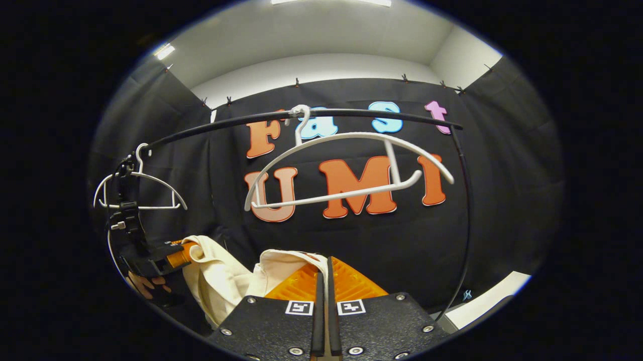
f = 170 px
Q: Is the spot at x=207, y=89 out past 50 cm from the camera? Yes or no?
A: yes
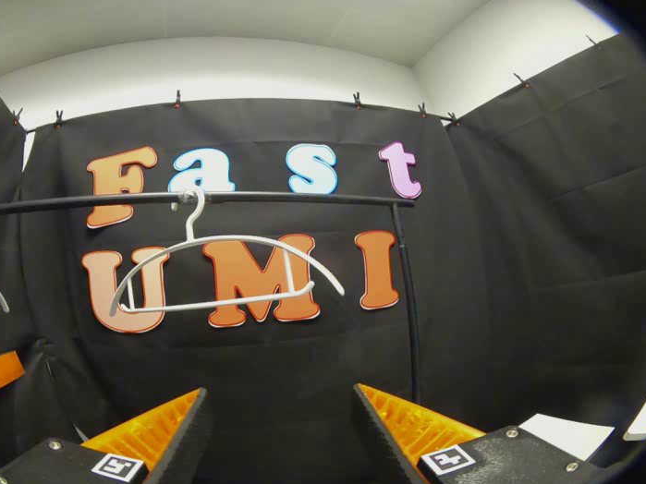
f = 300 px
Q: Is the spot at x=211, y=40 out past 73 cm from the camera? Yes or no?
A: yes
